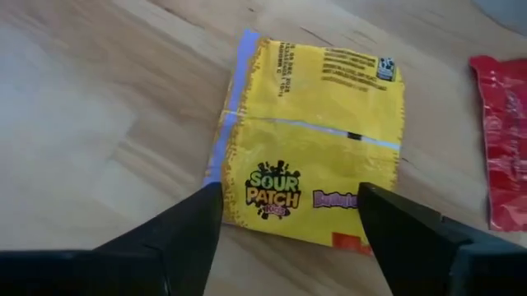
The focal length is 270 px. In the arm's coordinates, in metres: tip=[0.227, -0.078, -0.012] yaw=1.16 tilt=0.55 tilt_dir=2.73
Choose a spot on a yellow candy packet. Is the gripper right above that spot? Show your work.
Yellow candy packet: pixel (309, 156)
Spot straight below the gripper: (295, 193)
Gap right in the picture ≈ 0.006 m
Gap up in the picture ≈ 0.014 m
Picture right, in the arm's axes = (cos(yaw), sin(yaw)) = (cos(1.16), sin(1.16)) = (0.399, 0.917)
Picture up, in the arm's axes = (-sin(yaw), cos(yaw)) = (-0.917, 0.399)
Move = gap right × picture right + gap up × picture up = 0.006 × (0.399, 0.917) + 0.014 × (-0.917, 0.399) = (-0.010, 0.011) m
Target = tip + move = (0.227, -0.078) + (-0.010, 0.011) = (0.217, -0.067) m
Length of the move = √((-0.010)² + 0.011²) = 0.015 m
Lined up (within 0.02 m)? 0.015 < 0.02, so yes
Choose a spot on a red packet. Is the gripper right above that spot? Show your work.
Red packet: pixel (498, 140)
Spot straight below the gripper: (295, 193)
Gap right in the picture ≈ 0.093 m
Gap up in the picture ≈ 0.024 m
Picture right, in the arm's axes = (cos(yaw), sin(yaw)) = (cos(1.16), sin(1.16)) = (0.399, 0.917)
Picture up, in the arm's axes = (-sin(yaw), cos(yaw)) = (-0.917, 0.399)
Move = gap right × picture right + gap up × picture up = 0.093 × (0.399, 0.917) + 0.024 × (-0.917, 0.399) = (0.015, 0.095) m
Target = tip + move = (0.227, -0.078) + (0.015, 0.095) = (0.242, 0.017) m
Length of the move = √(0.015² + 0.095²) = 0.096 m
Lined up (within 0.02 m)? 0.096 ≥ 0.02, so no
